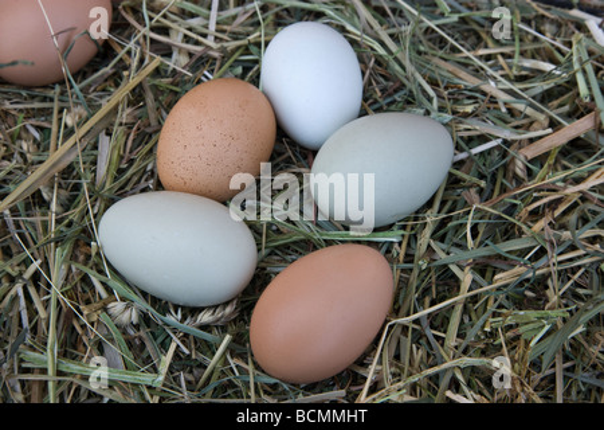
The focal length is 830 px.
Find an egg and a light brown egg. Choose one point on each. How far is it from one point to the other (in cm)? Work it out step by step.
Egg: pixel (179, 247), depth ≈ 29.5 cm
Light brown egg: pixel (321, 313), depth ≈ 28.7 cm
Difference in the image plane ≈ 5.5 cm
Depth difference = 29.5 - 28.7 = 0.8 cm
Distance = sqrt(difference in the image plane^2 + depth difference^2) = sqrt(5.5^2 + 0.8^2) = 5.6 cm
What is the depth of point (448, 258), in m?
0.316
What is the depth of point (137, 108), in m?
0.347
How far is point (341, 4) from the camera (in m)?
0.359
